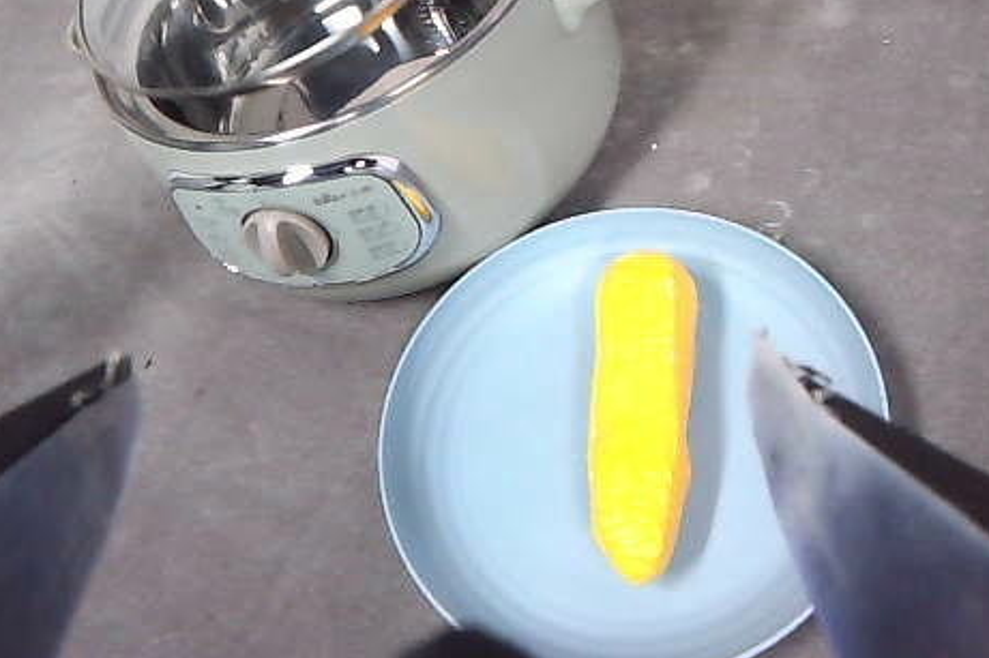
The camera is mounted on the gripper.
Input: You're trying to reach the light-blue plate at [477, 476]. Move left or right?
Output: Right.
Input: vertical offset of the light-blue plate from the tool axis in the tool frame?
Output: 185 mm down.
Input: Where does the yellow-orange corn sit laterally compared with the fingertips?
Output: 72 mm right.
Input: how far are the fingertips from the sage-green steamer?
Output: Approx. 275 mm.
